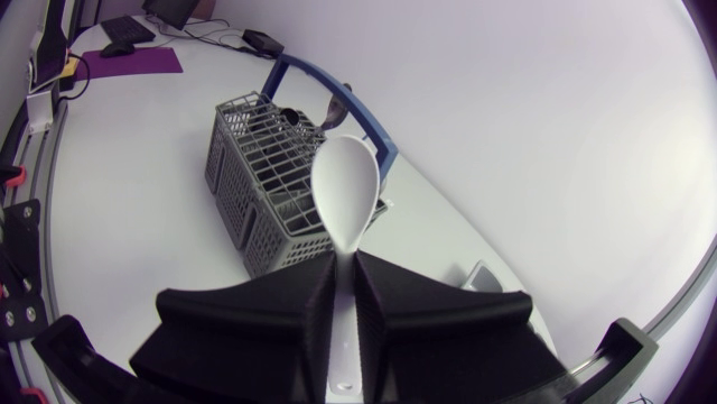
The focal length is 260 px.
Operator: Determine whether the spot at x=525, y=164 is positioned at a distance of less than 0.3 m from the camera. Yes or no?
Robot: no
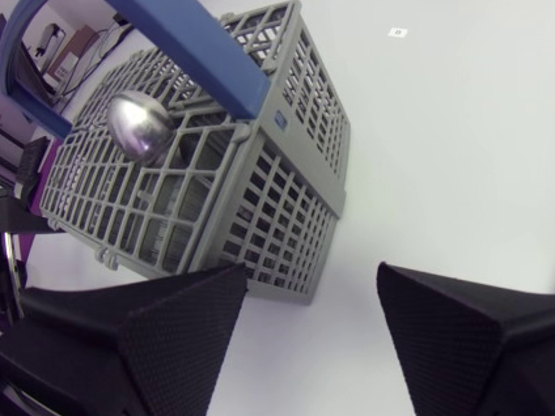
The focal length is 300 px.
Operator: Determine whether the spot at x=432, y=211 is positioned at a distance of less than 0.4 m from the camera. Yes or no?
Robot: yes
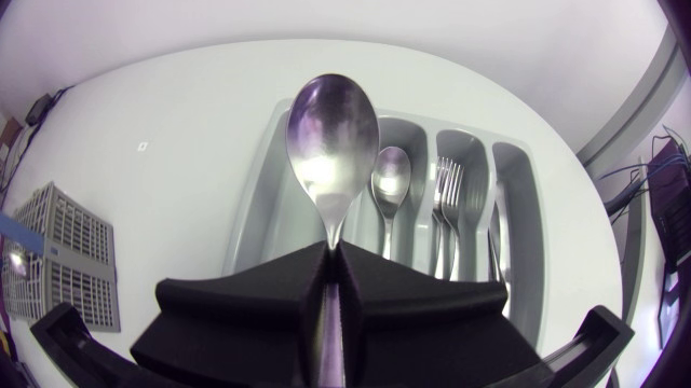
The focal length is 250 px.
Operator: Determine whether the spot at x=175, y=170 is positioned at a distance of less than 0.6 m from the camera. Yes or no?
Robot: yes
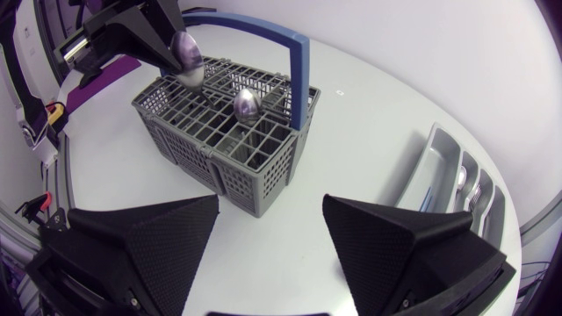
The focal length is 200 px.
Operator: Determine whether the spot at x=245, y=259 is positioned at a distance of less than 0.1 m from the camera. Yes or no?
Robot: no
